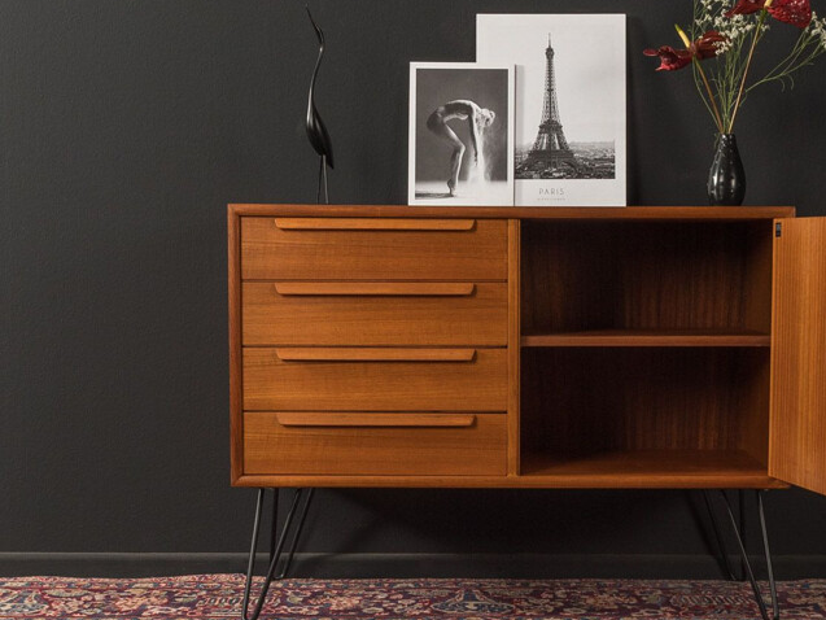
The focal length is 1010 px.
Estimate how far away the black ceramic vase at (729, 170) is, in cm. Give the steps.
Endpoints: (726, 133), (726, 206)
Actual size ≈ 19.8 cm
Size in pixels = 206 - 133 = 73 px
Depth = focal length * actual size / size in pixels = 1010 * 19.8 / 73 = 273.9 cm
